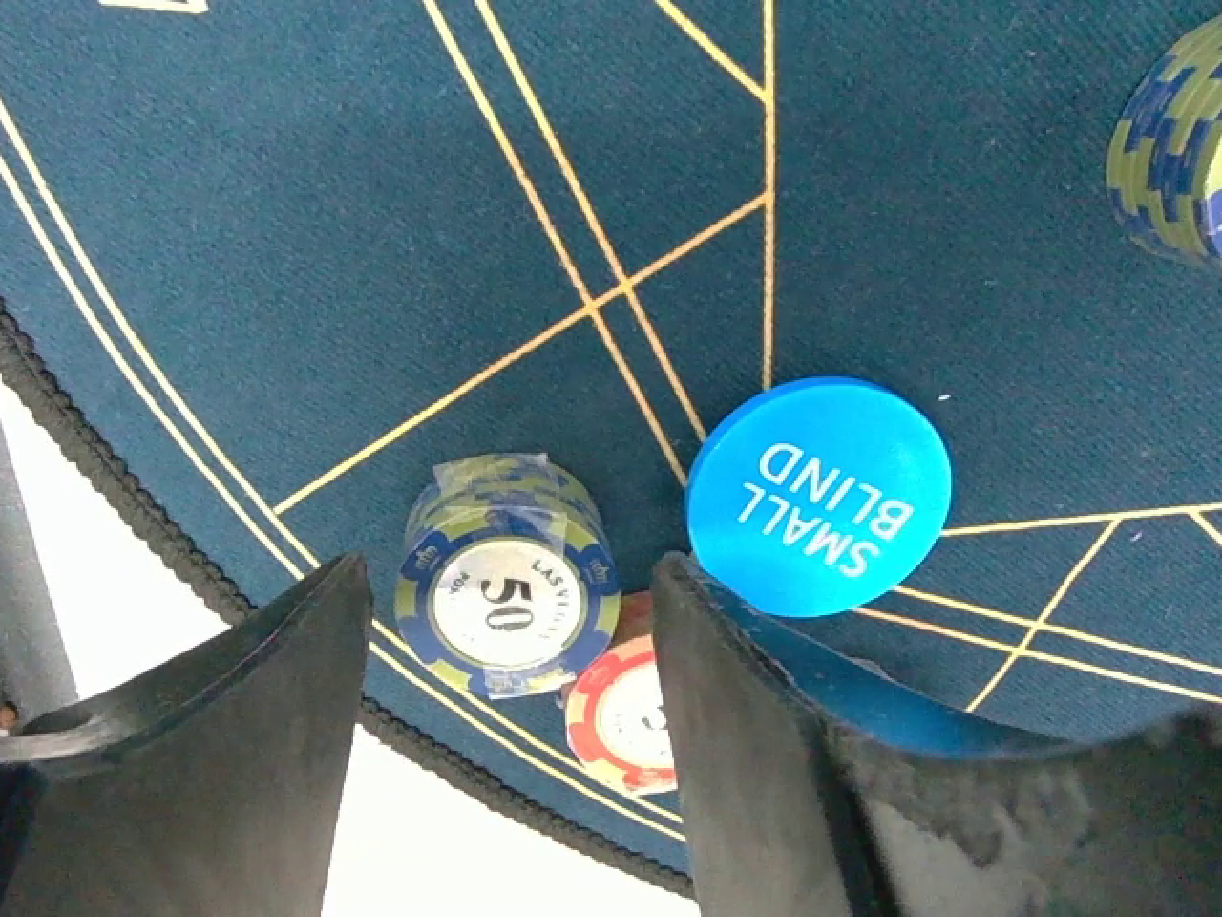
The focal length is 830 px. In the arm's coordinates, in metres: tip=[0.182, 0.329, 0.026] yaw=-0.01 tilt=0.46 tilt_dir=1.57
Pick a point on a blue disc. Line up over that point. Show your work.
Blue disc: at (821, 478)
Spot straight below the gripper: (507, 569)
Offset right in the picture ~ 0.059 m
Offset up in the picture ~ 0.013 m
Picture right, in the arm's axes = (cos(yaw), sin(yaw)) = (cos(-0.01), sin(-0.01)) = (1.000, -0.010)
Picture up, in the arm's axes = (-sin(yaw), cos(yaw)) = (0.010, 1.000)
Move = offset right * picture right + offset up * picture up = 0.059 * (1.000, -0.010) + 0.013 * (0.010, 1.000) = (0.059, 0.012) m
New position = tip + move = (0.182, 0.329) + (0.059, 0.012) = (0.241, 0.341) m
Distance to move = sqrt(0.059**2 + 0.012**2) = 0.060 m
Lined up before moving (within 0.02 m)? 0.060 >= 0.02, so no
